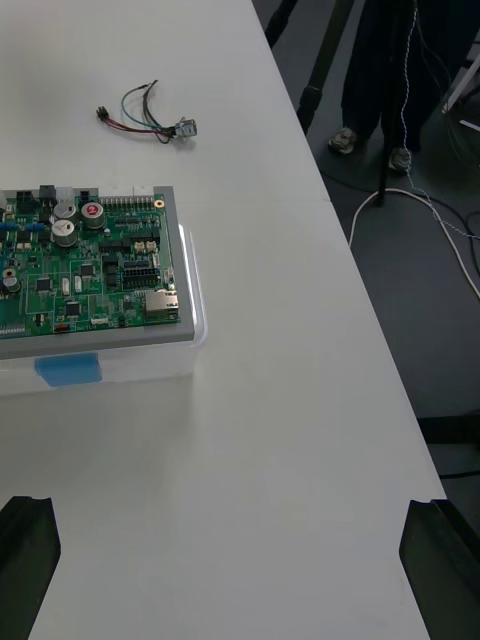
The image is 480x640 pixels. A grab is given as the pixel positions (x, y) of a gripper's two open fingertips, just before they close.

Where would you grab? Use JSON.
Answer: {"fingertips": [[131, 308], [191, 301]]}

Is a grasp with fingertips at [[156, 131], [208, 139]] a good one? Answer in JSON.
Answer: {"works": true}

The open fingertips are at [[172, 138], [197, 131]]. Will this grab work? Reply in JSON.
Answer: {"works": true}

